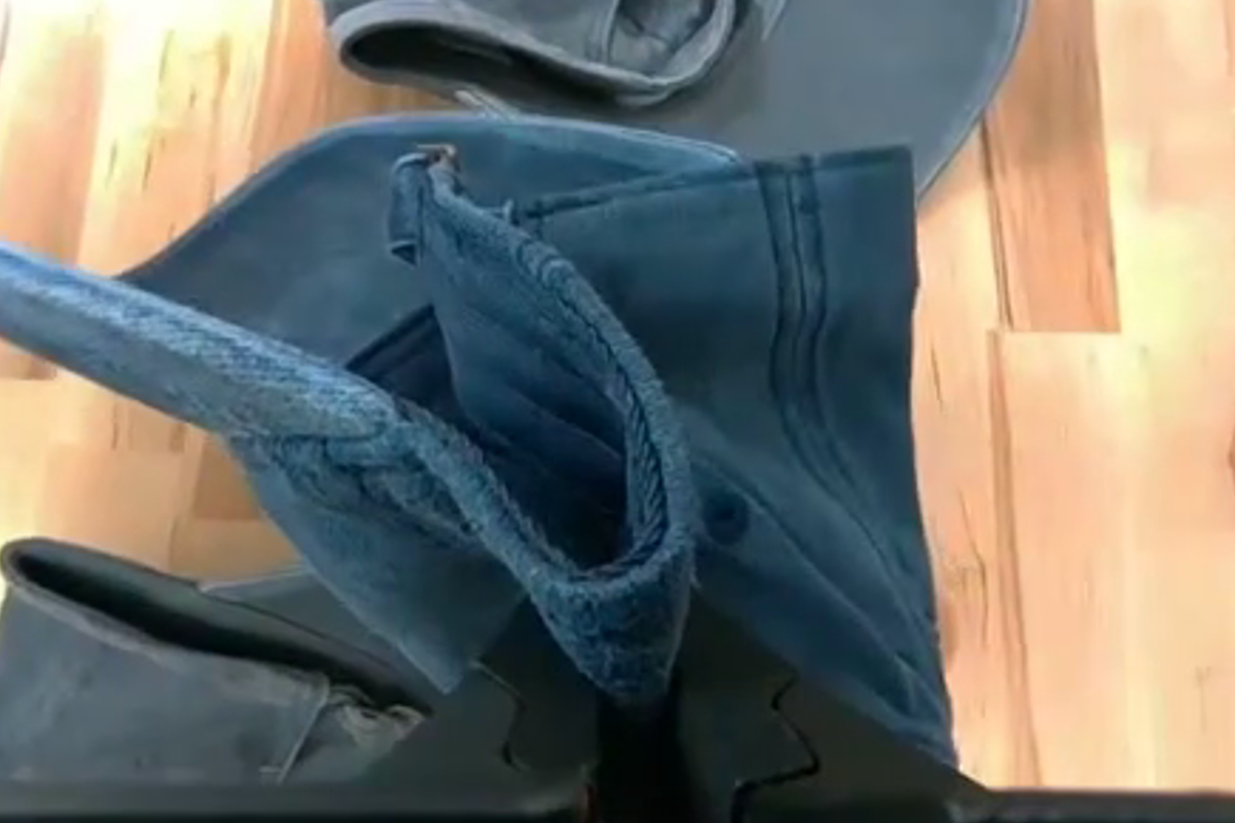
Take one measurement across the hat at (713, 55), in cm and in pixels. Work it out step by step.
True span ≈ 21.4 cm
Endpoints: (342, 55), (1012, 55)
Span in the image = 1012 - 342 = 670 px
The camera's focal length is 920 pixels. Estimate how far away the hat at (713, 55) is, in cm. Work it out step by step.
Depth = focal length · true span / span in the image = 920 · 21.4 / 670 = 29.4 cm
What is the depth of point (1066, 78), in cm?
31.8
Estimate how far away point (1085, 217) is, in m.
0.307
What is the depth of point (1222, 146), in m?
0.310
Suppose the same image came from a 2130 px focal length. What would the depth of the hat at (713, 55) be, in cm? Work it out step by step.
Depth = focal length · true span / span in the image = 2130 · 21.4 / 670 = 68.0 cm
